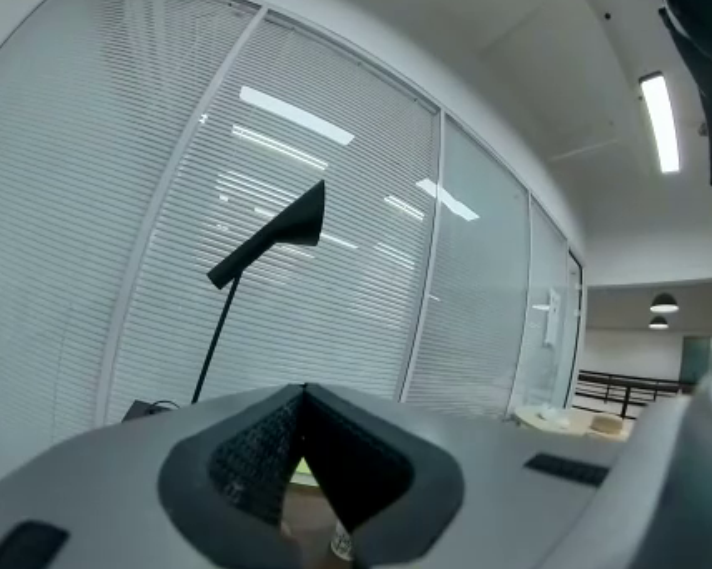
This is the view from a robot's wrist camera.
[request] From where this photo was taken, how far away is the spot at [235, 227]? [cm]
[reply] That's 69.8cm.
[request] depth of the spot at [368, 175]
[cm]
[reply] Around 96.8cm.
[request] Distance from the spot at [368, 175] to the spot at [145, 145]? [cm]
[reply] Around 81.1cm.
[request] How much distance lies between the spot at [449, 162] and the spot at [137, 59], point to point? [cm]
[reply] My estimate is 147.4cm.
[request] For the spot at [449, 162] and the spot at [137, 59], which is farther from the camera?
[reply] Farther: the spot at [449, 162]
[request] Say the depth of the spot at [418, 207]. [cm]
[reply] The camera is 111.3cm from the spot at [418, 207].
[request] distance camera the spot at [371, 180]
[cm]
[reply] I'd estimate 97.6cm.
